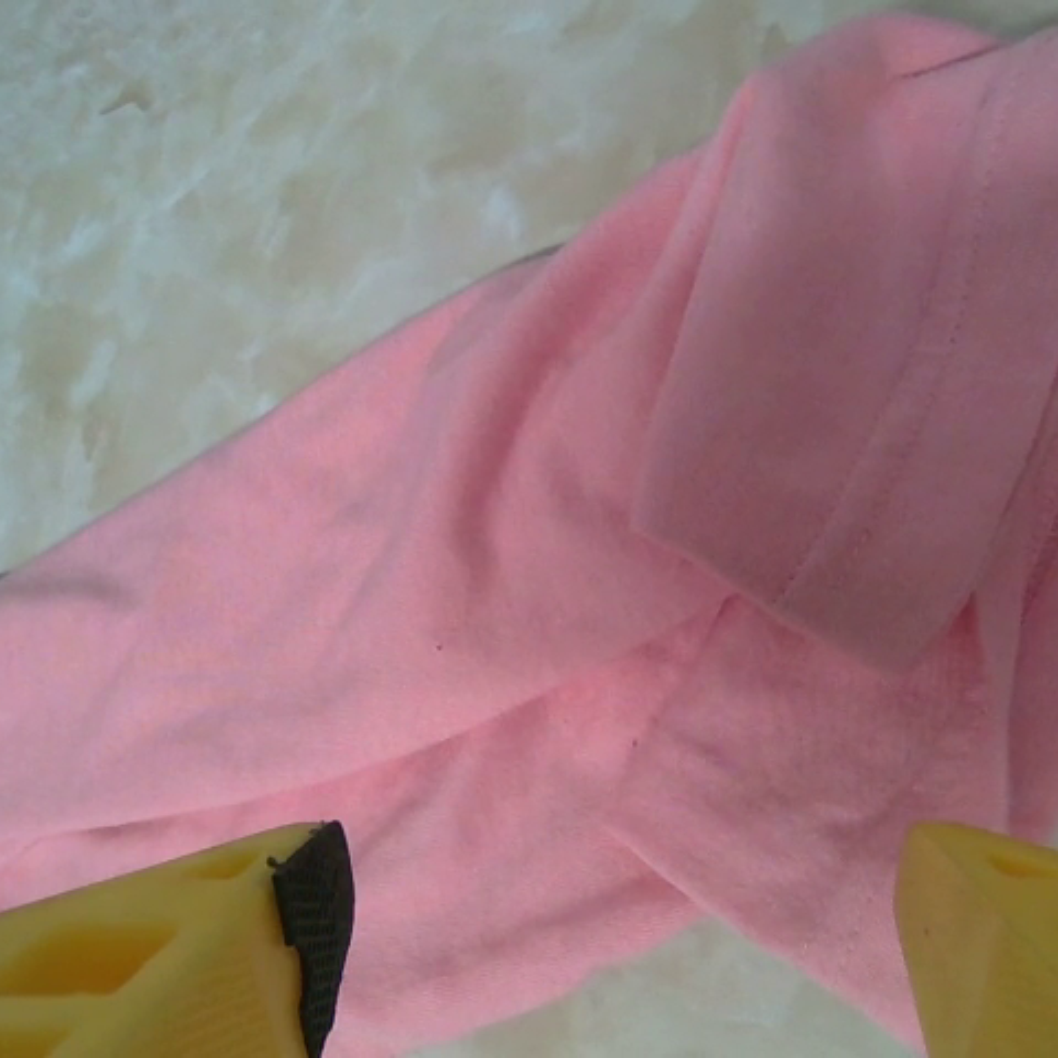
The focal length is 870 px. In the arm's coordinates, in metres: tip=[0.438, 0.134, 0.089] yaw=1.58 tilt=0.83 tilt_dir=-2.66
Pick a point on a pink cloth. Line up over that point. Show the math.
Pink cloth: pixel (728, 549)
Where the gripper would land: (772, 832)
Gap right in the picture: about -0.001 m
Gap up in the picture: about 0.044 m
Picture right, in the arm's axes = (cos(yaw), sin(yaw)) = (cos(1.58), sin(1.58)) = (-0.009, 1.000)
Picture up, in the arm's axes = (-sin(yaw), cos(yaw)) = (-1.000, -0.009)
Move = gap right * picture right + gap up * picture up = -0.001 * (-0.009, 1.000) + 0.044 * (-1.000, -0.009) = (-0.044, -0.001) m
New position = tip + move = (0.438, 0.134) + (-0.044, -0.001) = (0.394, 0.133) m
Length of the move = sqrt((-0.044)^2 + (-0.001)^2) = 0.044 m
Lined up before moving (within 0.02 m)? 0.044 >= 0.02, so no
